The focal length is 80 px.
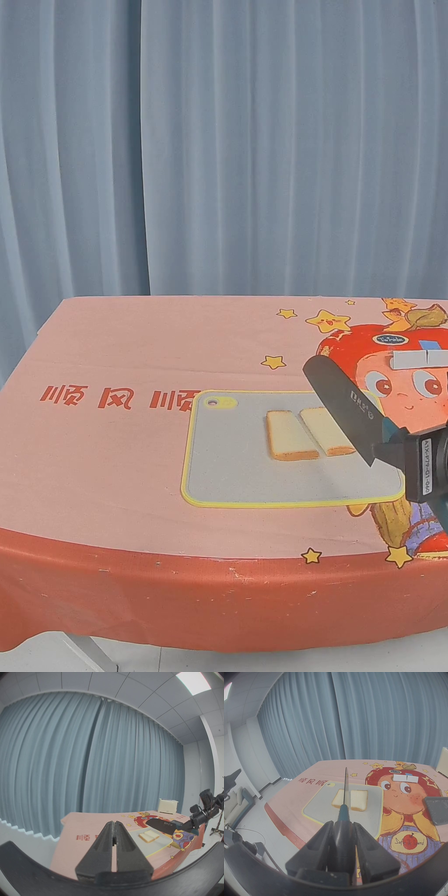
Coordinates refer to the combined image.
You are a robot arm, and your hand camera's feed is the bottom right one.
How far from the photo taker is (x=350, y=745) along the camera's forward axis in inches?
37.38

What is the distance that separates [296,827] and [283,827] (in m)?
0.061

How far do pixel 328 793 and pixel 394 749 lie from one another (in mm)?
940

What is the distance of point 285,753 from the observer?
1753 mm

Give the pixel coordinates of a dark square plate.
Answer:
[441, 810]

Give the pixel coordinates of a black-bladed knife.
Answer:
[346, 786]

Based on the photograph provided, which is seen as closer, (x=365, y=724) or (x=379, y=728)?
(x=379, y=728)

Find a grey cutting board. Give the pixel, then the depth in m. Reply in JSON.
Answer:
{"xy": [320, 809], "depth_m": 0.246}

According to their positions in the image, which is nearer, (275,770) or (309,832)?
(309,832)

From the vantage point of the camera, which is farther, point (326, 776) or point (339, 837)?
point (326, 776)

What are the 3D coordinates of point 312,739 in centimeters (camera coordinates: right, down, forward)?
(-42.9, -78.8, 120.7)

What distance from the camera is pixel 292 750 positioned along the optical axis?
1568 mm

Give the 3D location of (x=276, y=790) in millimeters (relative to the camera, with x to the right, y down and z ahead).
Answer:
(-2031, 221, 2240)

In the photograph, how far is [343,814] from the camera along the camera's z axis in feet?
0.261

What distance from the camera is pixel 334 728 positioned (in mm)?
868

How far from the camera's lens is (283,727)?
1.249m

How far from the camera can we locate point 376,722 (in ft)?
2.058

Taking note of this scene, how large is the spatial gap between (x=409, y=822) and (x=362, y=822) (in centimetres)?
13.0

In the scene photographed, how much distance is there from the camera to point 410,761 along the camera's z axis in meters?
0.666

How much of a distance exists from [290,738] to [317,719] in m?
0.847
